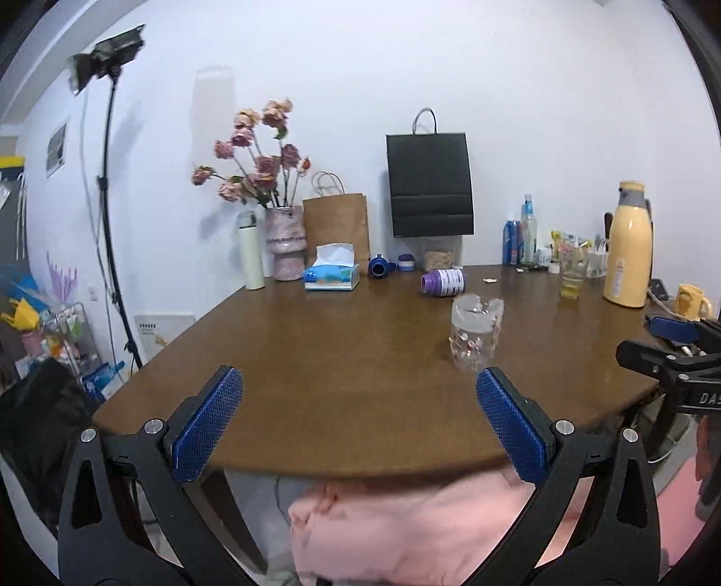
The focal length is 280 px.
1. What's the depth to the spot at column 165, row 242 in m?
1.019 metres
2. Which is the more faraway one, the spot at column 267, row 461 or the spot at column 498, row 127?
The spot at column 498, row 127
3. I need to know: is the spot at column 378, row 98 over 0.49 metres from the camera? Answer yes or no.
Yes
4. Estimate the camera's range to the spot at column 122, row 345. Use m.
1.206 metres
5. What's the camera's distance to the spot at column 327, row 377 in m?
0.365 metres
